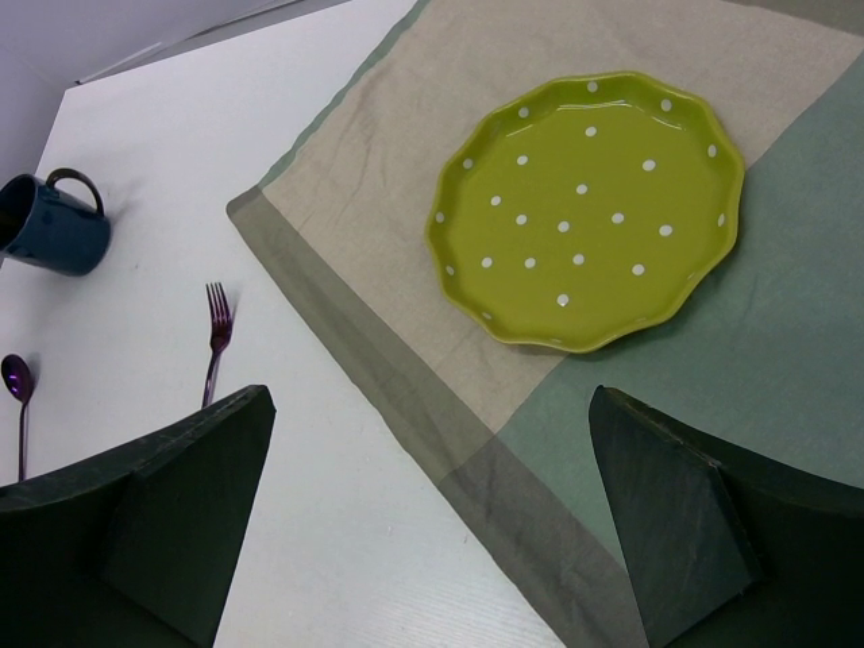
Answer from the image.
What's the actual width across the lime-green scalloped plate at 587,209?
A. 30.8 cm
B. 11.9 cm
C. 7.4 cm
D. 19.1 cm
D.
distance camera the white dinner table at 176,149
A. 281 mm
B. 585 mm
B.
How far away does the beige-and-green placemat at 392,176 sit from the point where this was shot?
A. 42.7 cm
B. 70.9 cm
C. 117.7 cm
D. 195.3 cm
A.
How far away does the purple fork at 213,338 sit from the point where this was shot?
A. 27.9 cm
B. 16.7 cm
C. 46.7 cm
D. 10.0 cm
C.
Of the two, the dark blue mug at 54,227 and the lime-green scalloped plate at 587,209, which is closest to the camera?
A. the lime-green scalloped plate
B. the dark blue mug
A.
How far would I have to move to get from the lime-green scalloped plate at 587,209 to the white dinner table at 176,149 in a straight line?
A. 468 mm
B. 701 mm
A.
